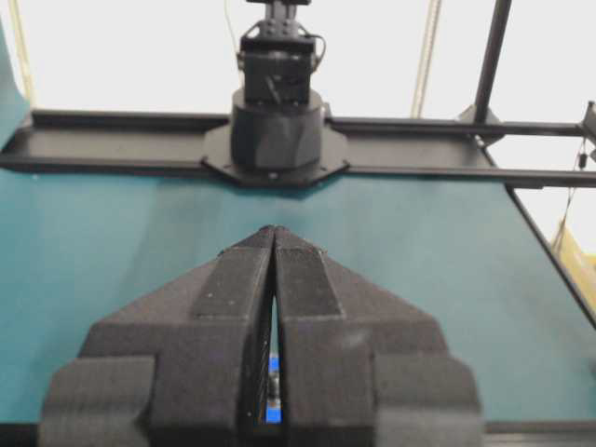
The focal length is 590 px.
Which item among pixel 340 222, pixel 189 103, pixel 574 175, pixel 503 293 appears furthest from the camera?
pixel 189 103

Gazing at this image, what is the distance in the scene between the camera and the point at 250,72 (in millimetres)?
612

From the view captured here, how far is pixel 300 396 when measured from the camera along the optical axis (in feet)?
0.248

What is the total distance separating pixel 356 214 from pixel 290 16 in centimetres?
21.4

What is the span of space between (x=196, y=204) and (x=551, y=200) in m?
0.971

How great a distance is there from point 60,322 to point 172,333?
1.423ft

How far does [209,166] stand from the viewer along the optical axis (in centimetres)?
69.7

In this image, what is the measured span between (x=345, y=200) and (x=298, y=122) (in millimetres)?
100

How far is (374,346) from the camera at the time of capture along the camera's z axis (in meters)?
0.082

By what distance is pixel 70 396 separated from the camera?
75 mm

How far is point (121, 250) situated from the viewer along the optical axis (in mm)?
569

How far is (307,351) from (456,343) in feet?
1.357

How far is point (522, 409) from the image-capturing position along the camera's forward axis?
41.1cm

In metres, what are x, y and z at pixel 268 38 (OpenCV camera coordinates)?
(-0.019, -0.179, 0.585)

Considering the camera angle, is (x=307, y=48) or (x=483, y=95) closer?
(x=307, y=48)

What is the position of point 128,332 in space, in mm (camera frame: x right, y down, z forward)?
(-23, 16, 85)

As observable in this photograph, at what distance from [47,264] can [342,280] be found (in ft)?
1.633

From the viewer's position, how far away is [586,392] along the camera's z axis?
42.3 cm

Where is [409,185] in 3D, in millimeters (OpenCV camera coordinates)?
(141, -39, 686)

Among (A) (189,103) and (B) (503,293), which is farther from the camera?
(A) (189,103)

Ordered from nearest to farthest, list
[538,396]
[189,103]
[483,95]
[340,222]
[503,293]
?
[538,396] < [503,293] < [340,222] < [483,95] < [189,103]

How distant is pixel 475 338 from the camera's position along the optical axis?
471 millimetres

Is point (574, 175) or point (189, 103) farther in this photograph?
point (189, 103)
